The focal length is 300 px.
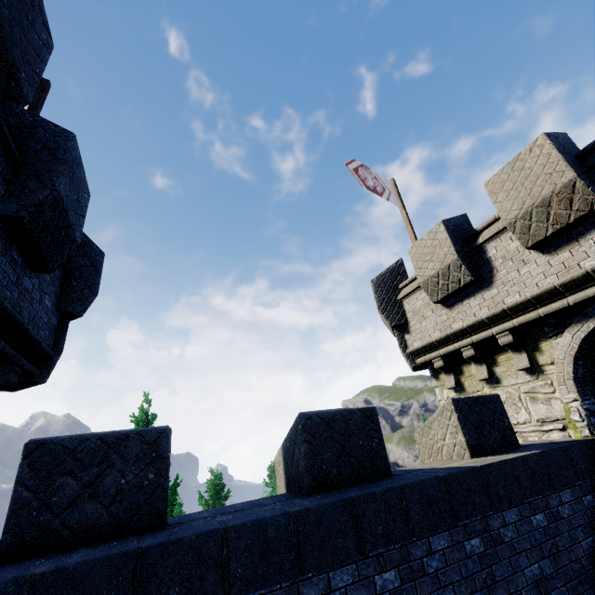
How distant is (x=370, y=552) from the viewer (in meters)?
3.14

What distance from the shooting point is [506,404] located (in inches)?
275

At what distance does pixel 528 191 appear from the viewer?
5914 millimetres

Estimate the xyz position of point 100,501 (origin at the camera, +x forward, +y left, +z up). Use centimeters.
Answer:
(299, 197, -205)

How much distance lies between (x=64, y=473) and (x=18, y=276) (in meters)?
2.96

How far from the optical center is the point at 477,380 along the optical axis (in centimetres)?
767

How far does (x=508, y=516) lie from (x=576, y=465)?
2.02 metres

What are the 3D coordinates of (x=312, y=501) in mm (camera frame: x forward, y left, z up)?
(3314, -171, -2274)

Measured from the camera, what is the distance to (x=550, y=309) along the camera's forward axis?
19.5 feet

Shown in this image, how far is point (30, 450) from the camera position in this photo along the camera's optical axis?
296cm

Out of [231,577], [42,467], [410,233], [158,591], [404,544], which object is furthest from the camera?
[410,233]

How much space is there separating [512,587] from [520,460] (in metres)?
1.58

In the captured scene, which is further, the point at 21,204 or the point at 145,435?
the point at 21,204

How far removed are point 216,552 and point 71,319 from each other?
5.69 meters

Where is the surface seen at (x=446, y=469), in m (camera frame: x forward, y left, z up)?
(4.16, -2.09, -2.41)

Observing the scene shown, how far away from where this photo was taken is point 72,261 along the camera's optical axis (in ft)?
21.0

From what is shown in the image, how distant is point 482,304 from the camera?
7188 millimetres

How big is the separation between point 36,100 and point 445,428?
11.5m

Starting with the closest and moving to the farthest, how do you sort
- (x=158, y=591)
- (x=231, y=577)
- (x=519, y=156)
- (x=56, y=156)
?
(x=158, y=591) → (x=231, y=577) → (x=56, y=156) → (x=519, y=156)

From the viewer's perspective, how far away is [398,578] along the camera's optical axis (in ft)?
10.3

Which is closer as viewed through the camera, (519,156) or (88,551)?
(88,551)

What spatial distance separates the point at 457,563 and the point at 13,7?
7.31 m

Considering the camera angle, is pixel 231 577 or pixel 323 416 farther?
pixel 323 416
